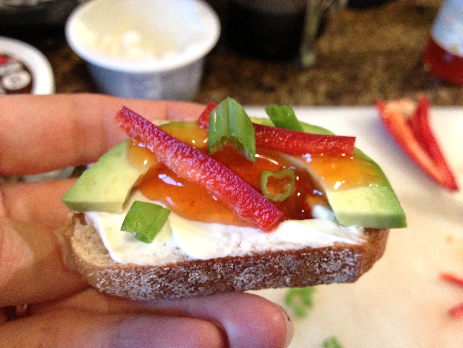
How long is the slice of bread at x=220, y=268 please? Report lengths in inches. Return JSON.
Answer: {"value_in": 2.8}
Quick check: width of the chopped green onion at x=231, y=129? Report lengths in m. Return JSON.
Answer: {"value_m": 0.011}
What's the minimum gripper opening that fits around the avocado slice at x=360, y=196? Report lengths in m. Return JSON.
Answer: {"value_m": 0.015}
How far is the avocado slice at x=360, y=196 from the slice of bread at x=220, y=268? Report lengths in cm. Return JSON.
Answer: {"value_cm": 3.6}
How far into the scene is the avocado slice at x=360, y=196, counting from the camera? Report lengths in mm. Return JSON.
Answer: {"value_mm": 113}
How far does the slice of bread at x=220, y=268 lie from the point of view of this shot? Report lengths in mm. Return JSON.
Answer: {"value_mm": 118}
